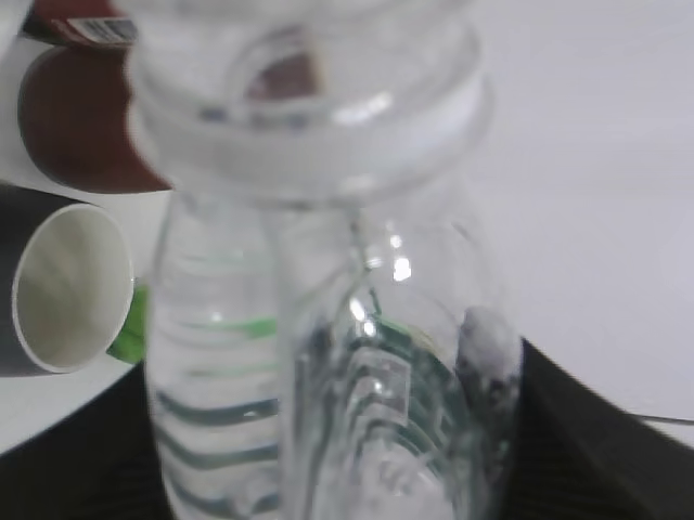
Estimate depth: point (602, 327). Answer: About 48.9 centimeters.
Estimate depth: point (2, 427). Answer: About 29.9 centimeters.
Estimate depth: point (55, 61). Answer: About 30.0 centimeters.
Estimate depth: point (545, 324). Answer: About 49.3 centimeters.
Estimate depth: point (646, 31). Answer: About 45.1 centimeters.
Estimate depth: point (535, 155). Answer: About 47.5 centimeters.
